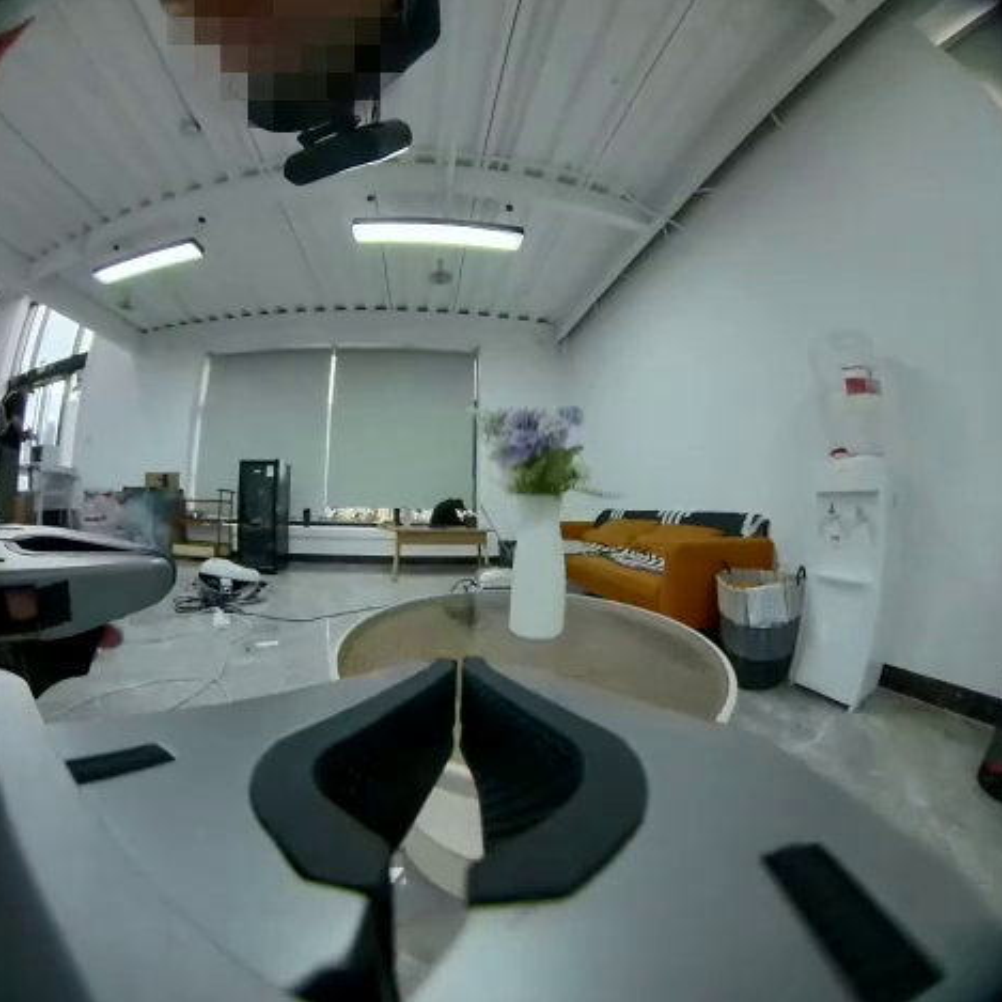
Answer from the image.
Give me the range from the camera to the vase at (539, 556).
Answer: 50.2 cm
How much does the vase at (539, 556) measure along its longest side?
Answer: 22.7 cm
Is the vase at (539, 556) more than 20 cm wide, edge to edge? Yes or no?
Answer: no
